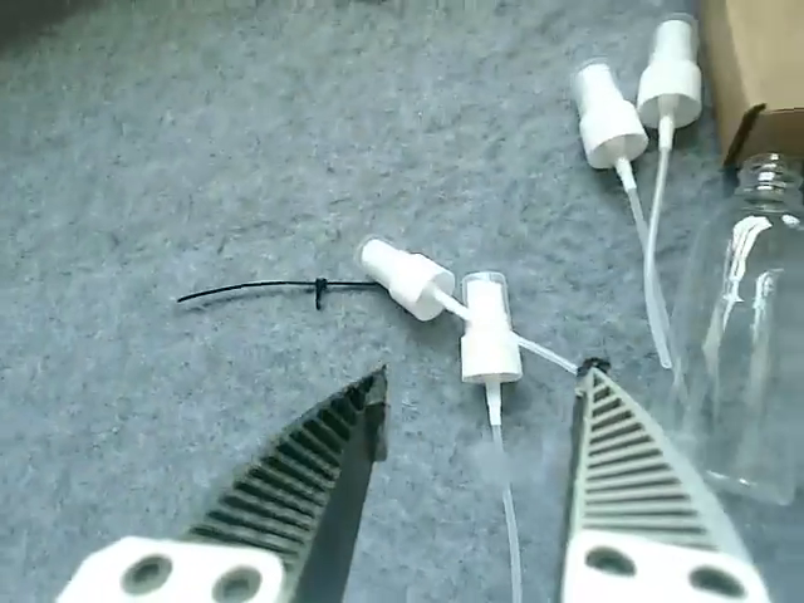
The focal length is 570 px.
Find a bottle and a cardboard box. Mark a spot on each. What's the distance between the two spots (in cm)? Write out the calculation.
Bottle: pixel (735, 407), depth ~ 20.0 cm
Cardboard box: pixel (751, 38), depth ~ 19.0 cm
Gap in the image plane ~ 12.6 cm
Depth gap = 20.0 - 19.0 = 1.0 cm
Total distance = sqrt(gap in the image plane**2 + depth gap**2) = sqrt(12.6**2 + 1.0**2) = 12.6 cm
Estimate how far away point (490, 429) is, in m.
0.224
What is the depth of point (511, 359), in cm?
20.9
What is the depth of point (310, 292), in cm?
26.4
